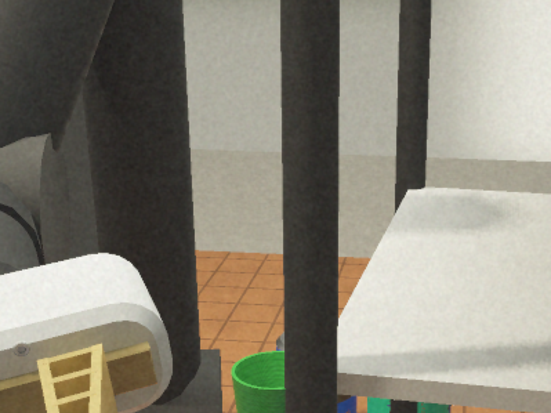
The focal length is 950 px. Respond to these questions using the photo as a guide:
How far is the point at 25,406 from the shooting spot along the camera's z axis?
0.981 feet

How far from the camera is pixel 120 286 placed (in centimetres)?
32.2

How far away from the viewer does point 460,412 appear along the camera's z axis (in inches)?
36.86

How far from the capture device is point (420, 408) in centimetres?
78.3

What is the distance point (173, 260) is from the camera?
0.591 metres

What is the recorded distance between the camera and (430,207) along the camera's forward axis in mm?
614
